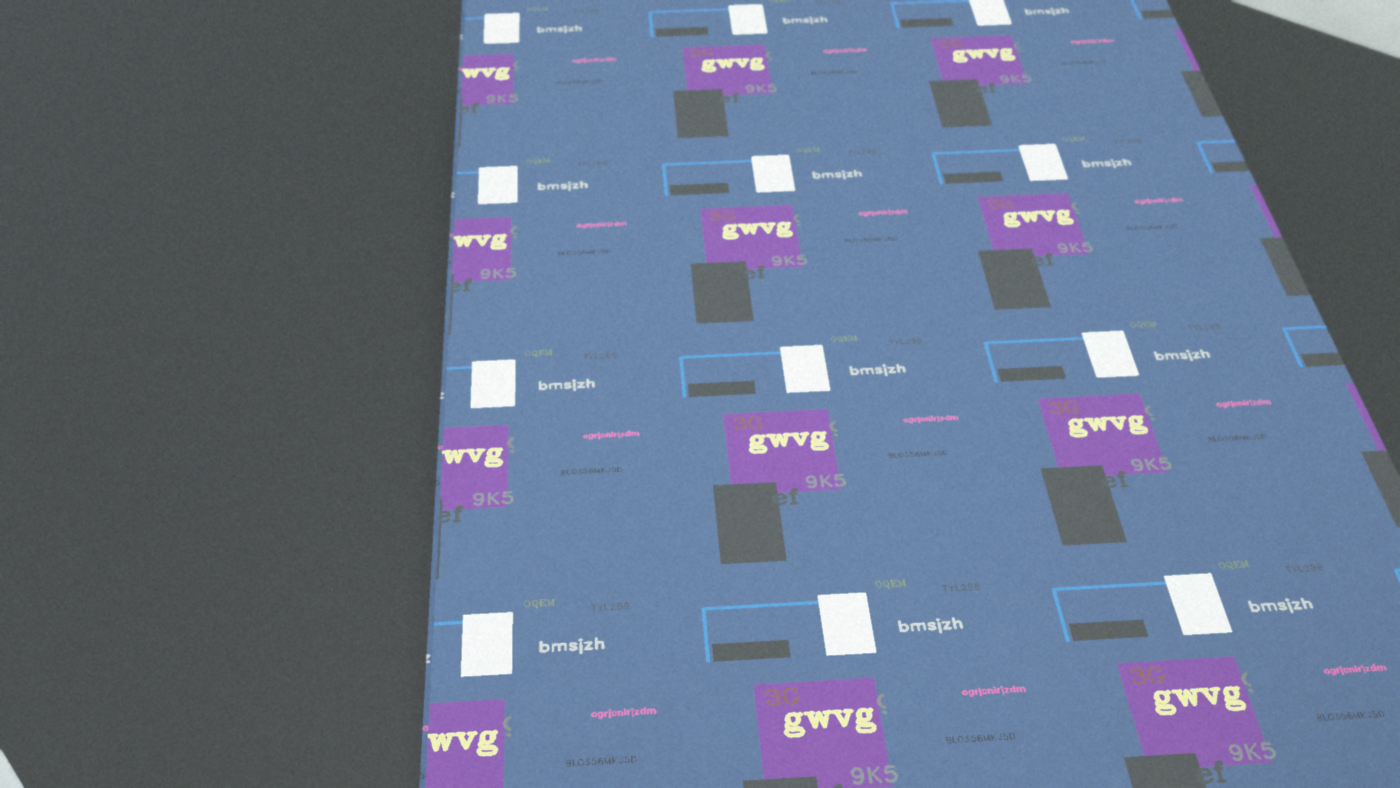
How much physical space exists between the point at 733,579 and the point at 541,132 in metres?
0.122

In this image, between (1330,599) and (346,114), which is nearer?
(1330,599)

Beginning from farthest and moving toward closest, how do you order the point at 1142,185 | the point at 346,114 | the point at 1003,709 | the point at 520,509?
the point at 346,114, the point at 1142,185, the point at 520,509, the point at 1003,709

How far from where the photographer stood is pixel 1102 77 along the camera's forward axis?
1.142 ft

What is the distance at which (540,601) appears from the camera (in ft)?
0.824

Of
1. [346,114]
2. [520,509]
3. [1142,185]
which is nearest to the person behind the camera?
[520,509]

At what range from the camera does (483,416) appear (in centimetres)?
27.8

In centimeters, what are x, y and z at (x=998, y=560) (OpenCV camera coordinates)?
(4.8, 2.7, 25.7)

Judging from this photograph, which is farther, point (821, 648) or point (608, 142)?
point (608, 142)

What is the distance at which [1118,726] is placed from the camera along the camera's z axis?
0.775ft

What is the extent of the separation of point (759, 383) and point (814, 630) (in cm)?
5.3

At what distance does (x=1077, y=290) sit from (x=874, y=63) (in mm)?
80

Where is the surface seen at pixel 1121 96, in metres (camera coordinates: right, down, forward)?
(0.090, -0.064, 0.343)

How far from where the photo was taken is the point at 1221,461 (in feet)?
0.892

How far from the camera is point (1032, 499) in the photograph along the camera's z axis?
0.873ft

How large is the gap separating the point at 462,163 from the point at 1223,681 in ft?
0.584

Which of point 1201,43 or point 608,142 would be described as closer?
point 608,142

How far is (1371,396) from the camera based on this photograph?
313 mm

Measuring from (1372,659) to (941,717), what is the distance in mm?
68

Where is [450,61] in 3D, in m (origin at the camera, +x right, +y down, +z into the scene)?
(-0.061, -0.081, 0.389)

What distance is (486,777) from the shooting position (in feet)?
0.754

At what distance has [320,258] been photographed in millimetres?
340

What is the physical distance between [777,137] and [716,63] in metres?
0.029
